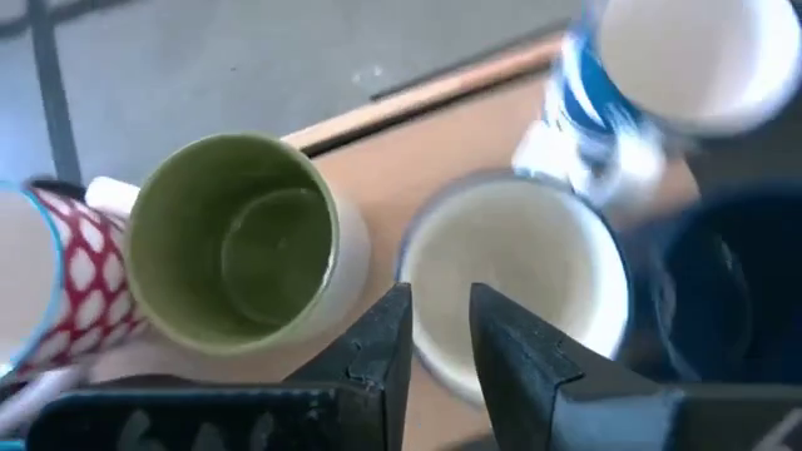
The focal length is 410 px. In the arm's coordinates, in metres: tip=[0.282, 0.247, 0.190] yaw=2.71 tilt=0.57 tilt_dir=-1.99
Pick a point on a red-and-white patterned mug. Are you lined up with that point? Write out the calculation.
Red-and-white patterned mug: at (50, 288)
Spot straight below the gripper: (425, 312)
Gap right in the picture ≈ -0.150 m
Gap up in the picture ≈ 0.008 m
Picture right, in the arm's axes = (cos(yaw), sin(yaw)) = (cos(2.71), sin(2.71)) = (-0.908, 0.418)
Picture up, in the arm's axes = (-sin(yaw), cos(yaw)) = (-0.418, -0.908)
Move = gap right * picture right + gap up * picture up = -0.150 * (-0.908, 0.418) + 0.008 * (-0.418, -0.908) = (0.133, -0.070) m
New position = tip + move = (0.282, 0.247) + (0.133, -0.070) = (0.415, 0.177) m
Length of the move = sqrt(0.133^2 + (-0.070)^2) = 0.150 m
Lined up (within 0.02 m)? 0.150 >= 0.02, so no
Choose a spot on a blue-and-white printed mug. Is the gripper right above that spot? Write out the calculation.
Blue-and-white printed mug: at (652, 88)
Spot straight below the gripper: (425, 312)
Gap right in the picture ≈ 0.086 m
Gap up in the picture ≈ 0.083 m
Picture right, in the arm's axes = (cos(yaw), sin(yaw)) = (cos(2.71), sin(2.71)) = (-0.908, 0.418)
Picture up, in the arm's axes = (-sin(yaw), cos(yaw)) = (-0.418, -0.908)
Move = gap right * picture right + gap up * picture up = 0.086 * (-0.908, 0.418) + 0.083 * (-0.418, -0.908) = (-0.113, -0.039) m
New position = tip + move = (0.282, 0.247) + (-0.113, -0.039) = (0.169, 0.208) m
Length of the move = sqrt((-0.113)^2 + (-0.039)^2) = 0.120 m
Lined up (within 0.02 m)? 0.120 >= 0.02, so no
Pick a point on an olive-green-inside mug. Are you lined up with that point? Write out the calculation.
Olive-green-inside mug: at (232, 244)
Spot straight below the gripper: (425, 312)
Gap right in the picture ≈ -0.118 m
Gap up in the picture ≈ 0.041 m
Picture right, in the arm's axes = (cos(yaw), sin(yaw)) = (cos(2.71), sin(2.71)) = (-0.908, 0.418)
Picture up, in the arm's axes = (-sin(yaw), cos(yaw)) = (-0.418, -0.908)
Move = gap right * picture right + gap up * picture up = -0.118 * (-0.908, 0.418) + 0.041 * (-0.418, -0.908) = (0.090, -0.087) m
New position = tip + move = (0.282, 0.247) + (0.090, -0.087) = (0.372, 0.160) m
Length of the move = sqrt(0.090^2 + (-0.087)^2) = 0.125 m
Lined up (within 0.02 m)? 0.125 >= 0.02, so no
